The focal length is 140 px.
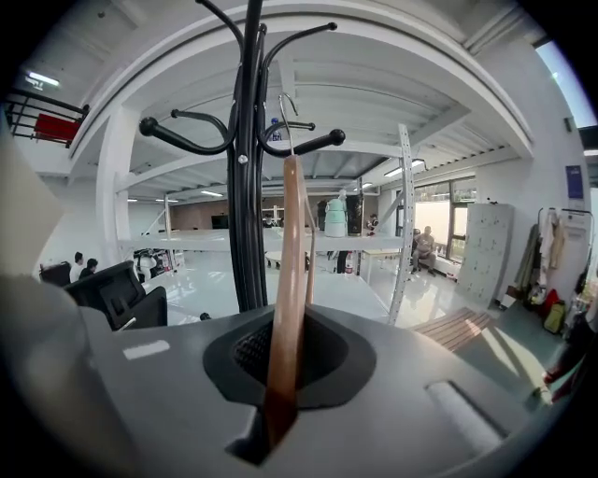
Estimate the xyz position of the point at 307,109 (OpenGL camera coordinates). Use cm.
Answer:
(10.1, 151.3, -136.0)

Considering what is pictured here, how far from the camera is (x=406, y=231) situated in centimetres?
54.7

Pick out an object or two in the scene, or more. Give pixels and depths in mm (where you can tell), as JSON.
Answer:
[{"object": "hanger", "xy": [288, 279]}, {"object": "rack", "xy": [247, 188], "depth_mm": 174}]

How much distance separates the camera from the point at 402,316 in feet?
5.69

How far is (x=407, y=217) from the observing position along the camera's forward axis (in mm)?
540

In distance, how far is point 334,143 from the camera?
0.17 m

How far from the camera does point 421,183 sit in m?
3.14

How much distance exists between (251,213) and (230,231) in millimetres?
41

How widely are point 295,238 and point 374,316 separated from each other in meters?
0.78

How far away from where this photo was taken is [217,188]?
1129mm

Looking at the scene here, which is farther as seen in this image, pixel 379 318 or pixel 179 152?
pixel 179 152

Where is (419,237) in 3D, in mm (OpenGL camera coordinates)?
(3194, -53, -3113)

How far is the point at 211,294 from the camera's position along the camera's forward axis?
0.85 meters

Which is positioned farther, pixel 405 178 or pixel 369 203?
pixel 369 203

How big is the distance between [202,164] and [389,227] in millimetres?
5119

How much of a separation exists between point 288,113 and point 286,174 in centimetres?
167.7

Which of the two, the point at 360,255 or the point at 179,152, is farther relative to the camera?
the point at 179,152

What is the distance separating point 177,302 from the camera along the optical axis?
0.70 metres
